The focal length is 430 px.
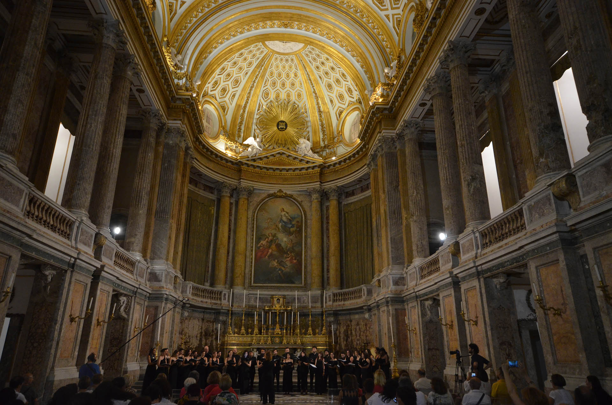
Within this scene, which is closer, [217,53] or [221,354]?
[221,354]

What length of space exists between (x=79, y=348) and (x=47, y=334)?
5.87 ft

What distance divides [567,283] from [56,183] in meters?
16.2

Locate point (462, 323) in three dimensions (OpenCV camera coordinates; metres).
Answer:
(4.32, 3.34, 11.80)

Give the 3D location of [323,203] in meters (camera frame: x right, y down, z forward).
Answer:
(1.02, 0.05, 25.20)

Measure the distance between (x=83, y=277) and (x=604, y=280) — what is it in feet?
35.6

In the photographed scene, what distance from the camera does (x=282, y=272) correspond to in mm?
23812

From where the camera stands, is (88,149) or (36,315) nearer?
(36,315)

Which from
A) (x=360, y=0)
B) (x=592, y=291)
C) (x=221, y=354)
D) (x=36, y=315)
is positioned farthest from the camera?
(x=360, y=0)

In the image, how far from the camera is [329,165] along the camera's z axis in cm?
2497

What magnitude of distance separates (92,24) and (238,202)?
13254 millimetres

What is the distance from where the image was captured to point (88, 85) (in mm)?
12180

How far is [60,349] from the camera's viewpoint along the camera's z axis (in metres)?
9.59

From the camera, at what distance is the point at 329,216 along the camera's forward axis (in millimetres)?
24641

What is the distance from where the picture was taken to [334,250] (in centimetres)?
2373

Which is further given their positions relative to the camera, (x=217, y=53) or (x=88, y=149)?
(x=217, y=53)

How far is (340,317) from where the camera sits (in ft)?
72.2

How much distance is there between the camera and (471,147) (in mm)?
12445

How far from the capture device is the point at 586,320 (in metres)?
7.14

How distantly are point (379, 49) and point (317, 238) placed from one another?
34.4 feet

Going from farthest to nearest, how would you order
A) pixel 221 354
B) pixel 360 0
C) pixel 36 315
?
pixel 360 0 > pixel 221 354 > pixel 36 315

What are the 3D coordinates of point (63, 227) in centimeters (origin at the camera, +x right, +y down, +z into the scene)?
(-557, 57, 984)

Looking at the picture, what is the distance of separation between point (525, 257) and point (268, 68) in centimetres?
2019
